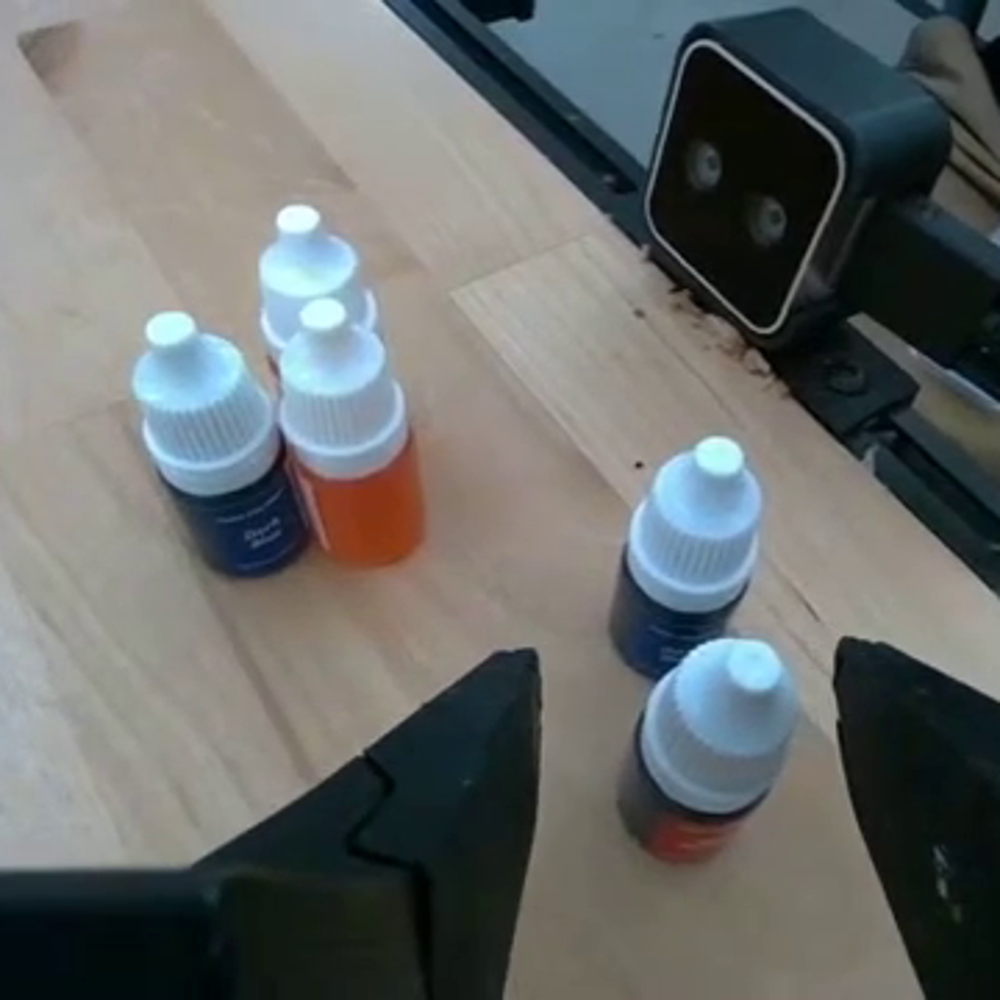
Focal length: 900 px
How much length does the white bottle cap at [198, 398] have? 26 mm.
Distance of the white bottle cap at [198, 398] from the lens? 117 mm.
To pick up the white bottle cap at [198, 398], how wide is it across? 16 mm.
